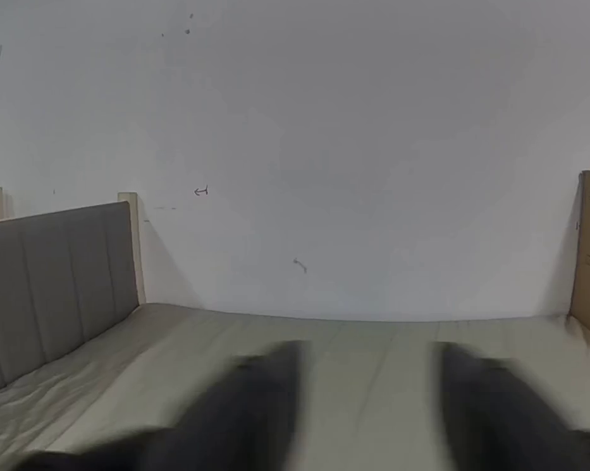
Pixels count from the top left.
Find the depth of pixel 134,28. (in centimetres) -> 111.1 cm
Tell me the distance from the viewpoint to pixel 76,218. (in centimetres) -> 91.5 cm
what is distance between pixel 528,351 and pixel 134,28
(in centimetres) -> 165.2 cm
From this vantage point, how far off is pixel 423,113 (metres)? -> 0.976 m
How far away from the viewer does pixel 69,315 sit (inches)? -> 34.0 in
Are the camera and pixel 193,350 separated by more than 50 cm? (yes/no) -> yes
